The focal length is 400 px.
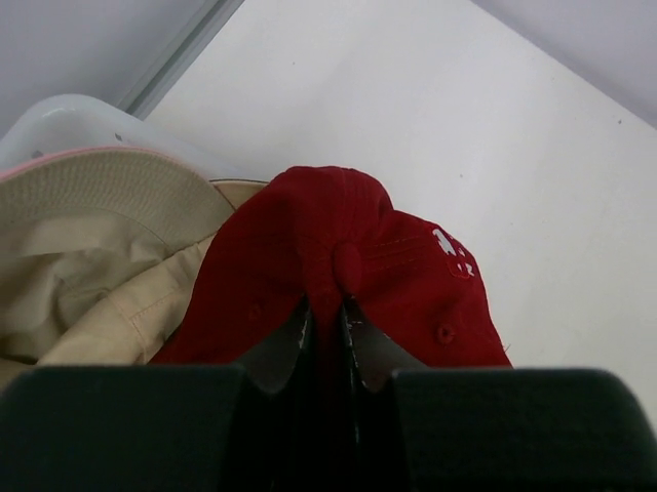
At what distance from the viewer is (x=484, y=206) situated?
455 millimetres

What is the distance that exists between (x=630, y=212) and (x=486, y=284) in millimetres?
236

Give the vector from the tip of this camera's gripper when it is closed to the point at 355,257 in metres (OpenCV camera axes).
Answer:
(0.012, -0.014, 0.002)

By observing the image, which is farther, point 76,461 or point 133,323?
point 133,323

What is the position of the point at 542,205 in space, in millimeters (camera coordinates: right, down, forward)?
(256, -49, 472)

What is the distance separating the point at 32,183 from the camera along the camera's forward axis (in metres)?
0.180

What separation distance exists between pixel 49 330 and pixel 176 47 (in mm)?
347

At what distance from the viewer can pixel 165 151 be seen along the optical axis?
29.0 centimetres

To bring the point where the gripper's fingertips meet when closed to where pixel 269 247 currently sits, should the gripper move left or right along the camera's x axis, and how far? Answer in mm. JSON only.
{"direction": "left", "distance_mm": 21}

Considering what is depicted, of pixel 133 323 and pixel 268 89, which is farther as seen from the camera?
pixel 268 89

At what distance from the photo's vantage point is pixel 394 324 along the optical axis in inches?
5.75

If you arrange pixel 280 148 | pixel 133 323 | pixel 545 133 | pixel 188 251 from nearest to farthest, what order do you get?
pixel 133 323
pixel 188 251
pixel 280 148
pixel 545 133

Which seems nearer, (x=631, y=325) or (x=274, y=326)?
(x=274, y=326)

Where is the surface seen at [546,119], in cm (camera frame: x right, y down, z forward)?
(27.9, -16.2, 50.4)

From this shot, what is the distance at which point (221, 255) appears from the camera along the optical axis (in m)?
0.172

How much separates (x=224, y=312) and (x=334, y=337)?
55mm

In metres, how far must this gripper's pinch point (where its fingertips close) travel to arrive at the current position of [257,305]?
0.025

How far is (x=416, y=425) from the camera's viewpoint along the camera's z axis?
3.2 centimetres

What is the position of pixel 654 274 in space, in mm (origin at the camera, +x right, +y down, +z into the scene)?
(401, 34, 483)

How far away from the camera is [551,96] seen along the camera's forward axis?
51.4 centimetres

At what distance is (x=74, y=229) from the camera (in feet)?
0.788

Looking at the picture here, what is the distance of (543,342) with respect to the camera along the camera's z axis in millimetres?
431

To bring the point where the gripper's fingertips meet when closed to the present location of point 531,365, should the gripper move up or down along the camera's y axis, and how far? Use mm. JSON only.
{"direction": "down", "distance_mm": 109}

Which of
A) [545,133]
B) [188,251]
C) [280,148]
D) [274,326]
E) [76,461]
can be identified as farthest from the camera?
[545,133]

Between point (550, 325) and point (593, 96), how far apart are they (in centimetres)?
32.2

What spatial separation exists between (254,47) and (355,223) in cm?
36.5

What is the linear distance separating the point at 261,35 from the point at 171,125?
5.83 inches
